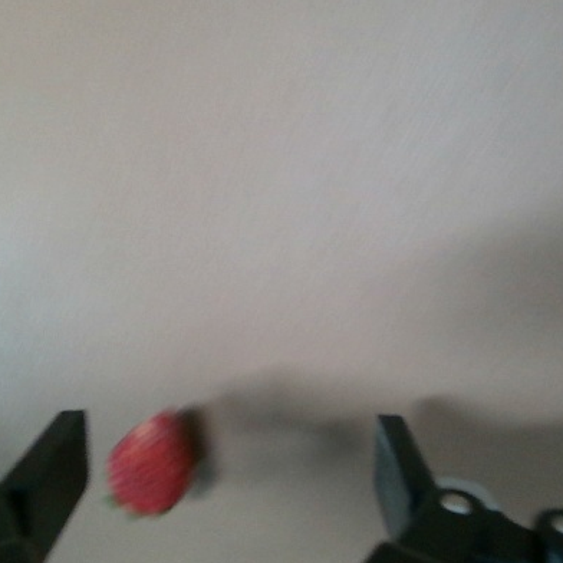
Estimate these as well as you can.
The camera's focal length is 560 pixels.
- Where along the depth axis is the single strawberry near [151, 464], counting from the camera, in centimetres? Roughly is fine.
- 21 centimetres
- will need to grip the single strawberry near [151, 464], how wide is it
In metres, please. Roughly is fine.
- 0.03 metres
